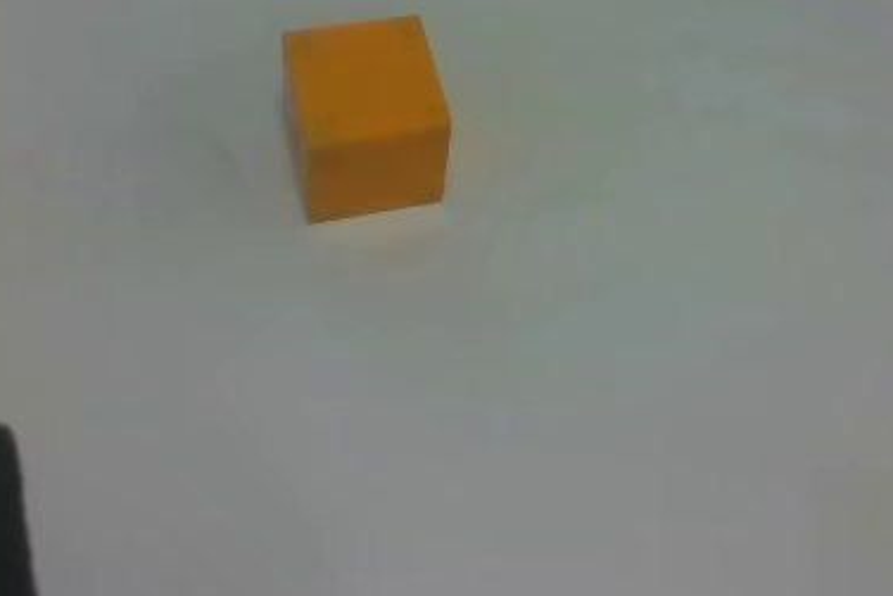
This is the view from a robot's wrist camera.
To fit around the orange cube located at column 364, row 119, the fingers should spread 4 cm.
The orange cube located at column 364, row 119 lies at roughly 38 cm from the camera.
